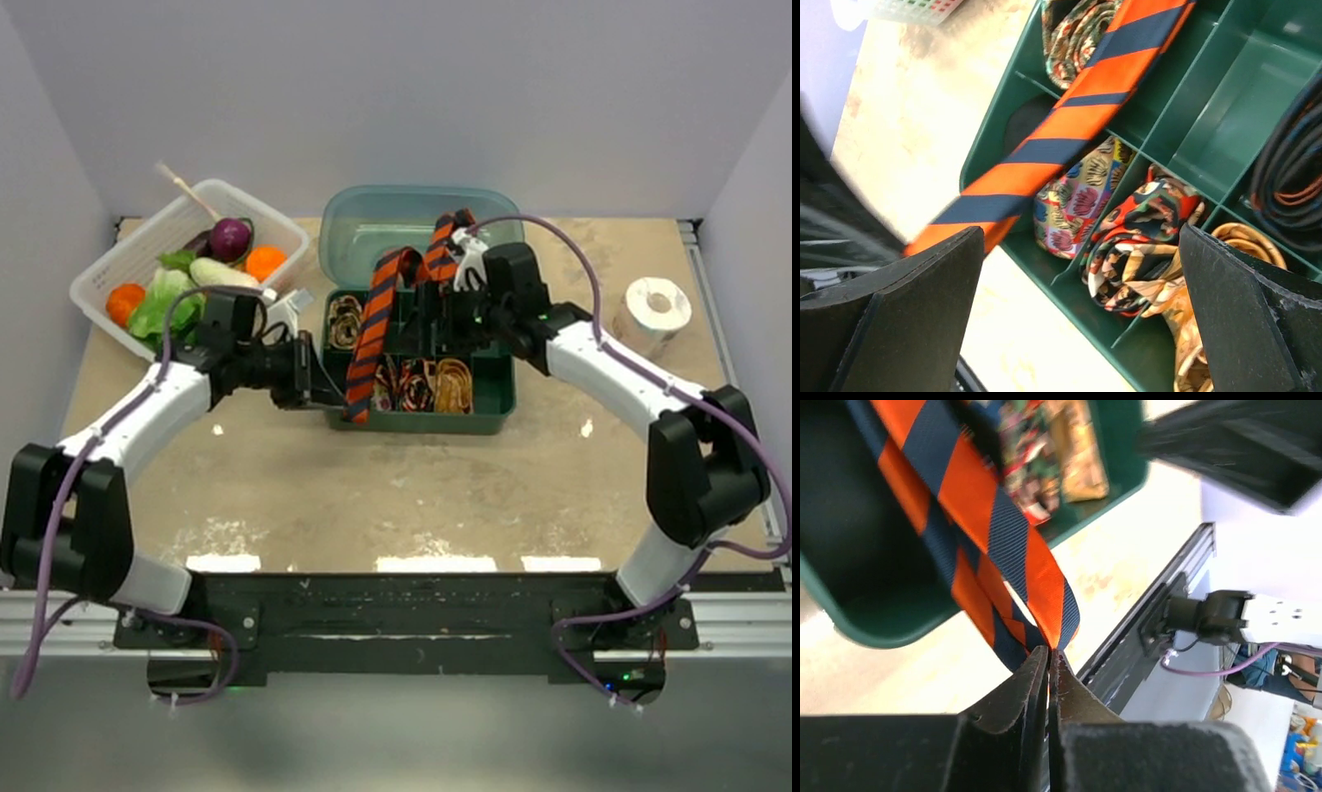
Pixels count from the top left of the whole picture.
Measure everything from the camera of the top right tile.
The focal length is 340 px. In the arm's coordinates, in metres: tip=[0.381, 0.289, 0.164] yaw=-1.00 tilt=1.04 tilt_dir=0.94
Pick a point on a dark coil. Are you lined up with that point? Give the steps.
Dark coil: pixel (1310, 175)
Where the gripper would land if lowered vertically: (1144, 224)
Offset right in the picture ≈ 0.089 m
Offset up in the picture ≈ 0.027 m
Picture right, in the arm's axes = (cos(yaw), sin(yaw)) = (cos(-1.00), sin(-1.00)) = (0.540, -0.841)
Picture up, in the arm's axes = (-sin(yaw), cos(yaw)) = (0.841, 0.540)
Move = offset right × picture right + offset up × picture up = 0.089 × (0.540, -0.841) + 0.027 × (0.841, 0.540) = (0.071, -0.060) m
Goal = tip + move = (0.381, 0.289) + (0.071, -0.060) = (0.452, 0.229) m
Distance to move = √(0.071² + (-0.060)²) = 0.093 m
Lined up (within 0.02 m)? 0.093 ≥ 0.02, so no
